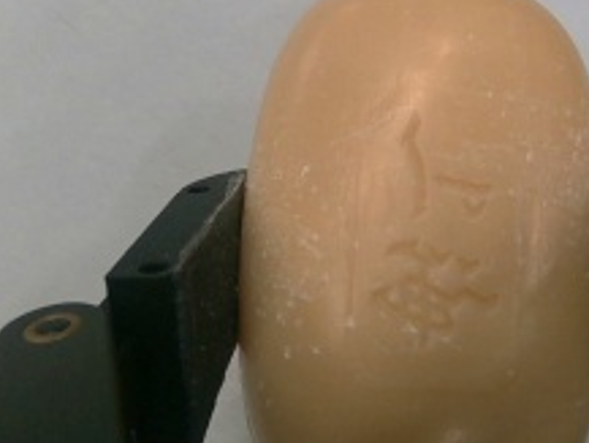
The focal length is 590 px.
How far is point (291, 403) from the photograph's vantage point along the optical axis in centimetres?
7.9

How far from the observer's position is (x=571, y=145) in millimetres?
79

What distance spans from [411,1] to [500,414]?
60 millimetres

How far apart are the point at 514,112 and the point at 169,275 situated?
0.050 m

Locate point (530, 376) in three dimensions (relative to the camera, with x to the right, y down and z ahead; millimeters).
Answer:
(31, 20, 73)

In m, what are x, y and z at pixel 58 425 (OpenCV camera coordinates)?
(-0.022, 0.019, 0.060)

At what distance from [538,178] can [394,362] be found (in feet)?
0.103

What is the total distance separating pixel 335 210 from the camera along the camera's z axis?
0.257 feet

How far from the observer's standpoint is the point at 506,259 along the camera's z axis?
7.4 centimetres

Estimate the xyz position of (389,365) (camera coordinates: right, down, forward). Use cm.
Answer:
(1.2, 1.8, 7.4)

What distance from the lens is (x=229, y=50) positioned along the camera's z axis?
15.7 centimetres

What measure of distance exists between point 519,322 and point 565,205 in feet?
0.059

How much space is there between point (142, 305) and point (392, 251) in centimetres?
3.1

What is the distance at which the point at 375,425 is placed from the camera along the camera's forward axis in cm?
7.5

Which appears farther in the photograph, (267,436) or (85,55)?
(85,55)

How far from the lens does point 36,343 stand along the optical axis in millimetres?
73

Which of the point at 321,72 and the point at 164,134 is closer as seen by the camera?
the point at 321,72

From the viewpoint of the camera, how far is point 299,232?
80mm

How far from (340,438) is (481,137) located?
0.044 m

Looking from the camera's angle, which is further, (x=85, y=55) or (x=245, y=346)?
(x=85, y=55)

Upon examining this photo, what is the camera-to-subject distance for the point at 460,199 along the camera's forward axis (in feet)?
0.246
